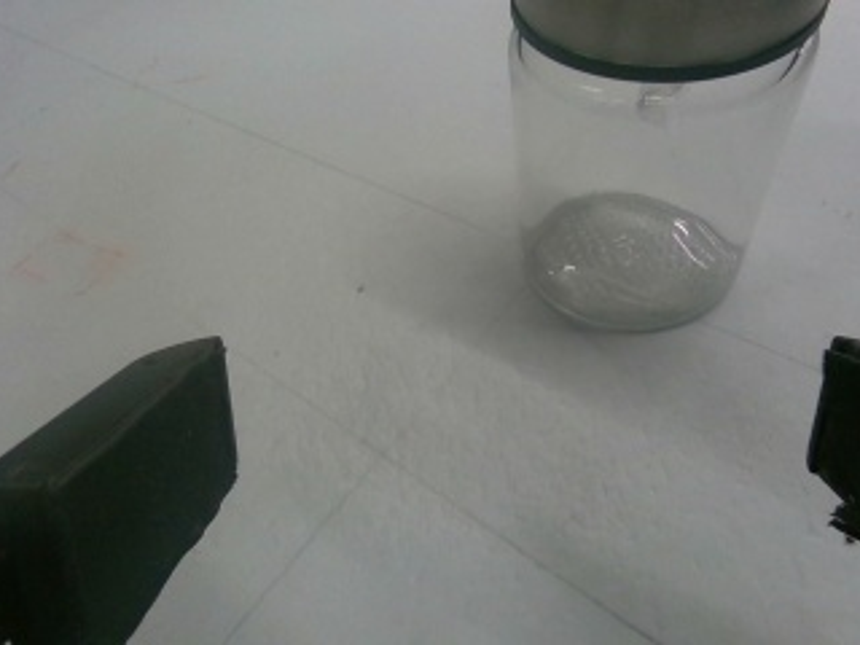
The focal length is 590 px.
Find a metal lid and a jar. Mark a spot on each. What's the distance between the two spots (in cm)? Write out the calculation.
Metal lid: pixel (678, 41), depth ≈ 11.9 cm
Jar: pixel (659, 84), depth ≈ 12.9 cm
Difference in the image plane ≈ 0.5 cm
Depth difference = 12.9 - 11.9 = 1.0 cm
Distance = sqrt(difference in the image plane^2 + depth difference^2) = sqrt(0.5^2 + 1.0^2) = 1.1 cm
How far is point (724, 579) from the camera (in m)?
0.142
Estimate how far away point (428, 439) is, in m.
0.174
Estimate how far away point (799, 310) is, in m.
0.188
